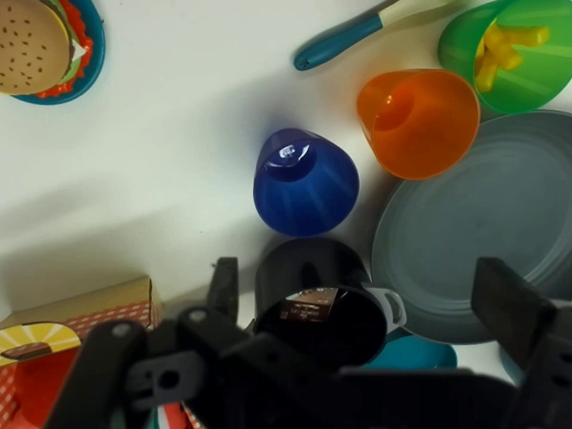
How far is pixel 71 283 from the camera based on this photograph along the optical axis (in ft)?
1.36

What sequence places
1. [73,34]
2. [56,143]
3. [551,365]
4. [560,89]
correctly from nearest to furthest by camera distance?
[551,365], [73,34], [560,89], [56,143]

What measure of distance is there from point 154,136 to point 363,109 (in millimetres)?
173

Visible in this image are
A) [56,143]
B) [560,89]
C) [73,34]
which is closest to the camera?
[73,34]

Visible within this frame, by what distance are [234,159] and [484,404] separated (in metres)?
0.32

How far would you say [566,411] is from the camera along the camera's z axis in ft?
0.25

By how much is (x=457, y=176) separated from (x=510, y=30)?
131mm

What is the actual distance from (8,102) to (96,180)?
8.7 centimetres

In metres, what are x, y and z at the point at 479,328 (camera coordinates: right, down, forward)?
(0.208, 0.122, 0.479)

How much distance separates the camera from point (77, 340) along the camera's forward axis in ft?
1.05

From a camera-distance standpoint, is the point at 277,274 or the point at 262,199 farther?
the point at 277,274

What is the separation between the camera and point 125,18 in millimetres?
318

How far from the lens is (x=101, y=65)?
12.41 inches

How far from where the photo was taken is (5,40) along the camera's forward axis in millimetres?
249

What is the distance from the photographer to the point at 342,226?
430 mm

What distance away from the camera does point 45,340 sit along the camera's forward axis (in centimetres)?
31.1

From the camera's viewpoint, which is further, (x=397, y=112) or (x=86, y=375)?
(x=397, y=112)

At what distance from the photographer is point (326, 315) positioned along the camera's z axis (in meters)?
0.44

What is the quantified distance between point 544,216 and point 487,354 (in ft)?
0.64

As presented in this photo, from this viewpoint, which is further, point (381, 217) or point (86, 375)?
point (381, 217)

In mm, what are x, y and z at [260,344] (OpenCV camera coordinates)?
(-6, 28, 96)

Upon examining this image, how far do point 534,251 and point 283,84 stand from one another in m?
0.32

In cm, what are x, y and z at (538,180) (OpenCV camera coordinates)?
(24.1, -3.2, 42.9)
